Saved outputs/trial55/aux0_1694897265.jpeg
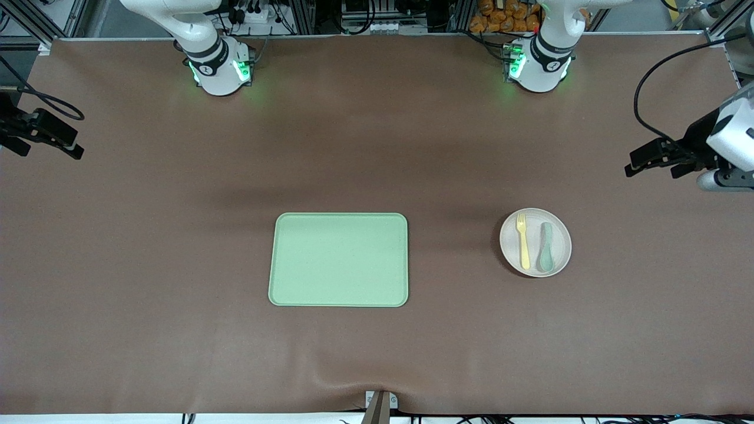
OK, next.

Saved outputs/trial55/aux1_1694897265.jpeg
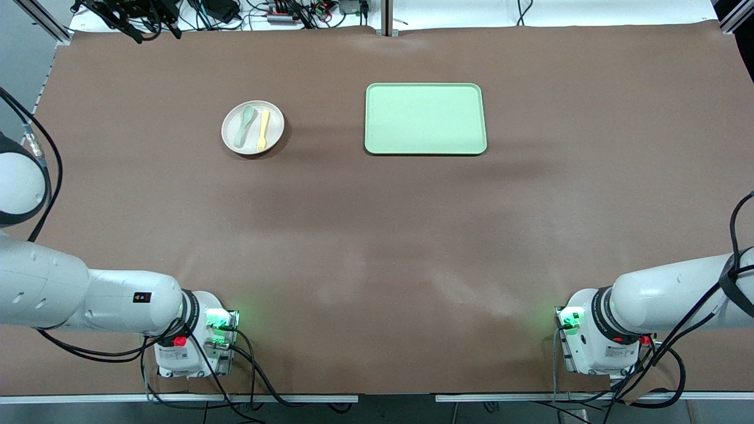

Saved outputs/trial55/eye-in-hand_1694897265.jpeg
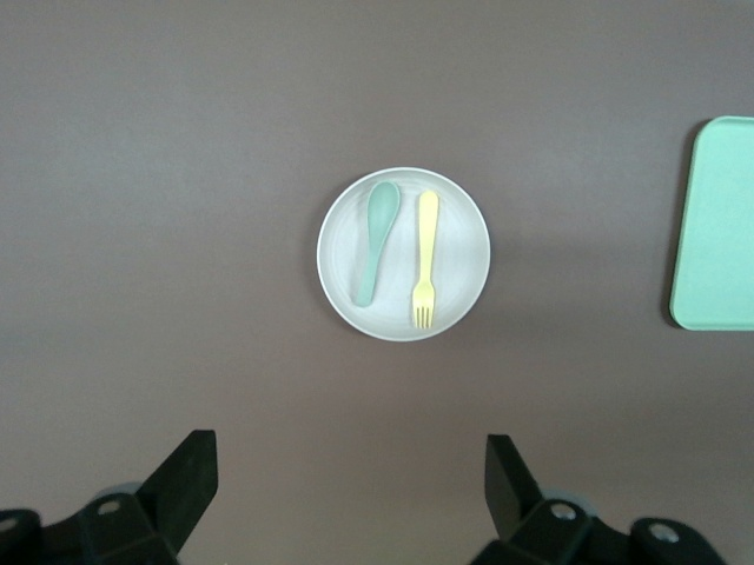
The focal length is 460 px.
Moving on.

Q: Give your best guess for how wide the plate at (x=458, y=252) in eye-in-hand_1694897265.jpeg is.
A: 20.0 centimetres.
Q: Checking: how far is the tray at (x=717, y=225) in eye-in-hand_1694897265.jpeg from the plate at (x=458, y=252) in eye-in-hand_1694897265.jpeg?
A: 33.3 centimetres.
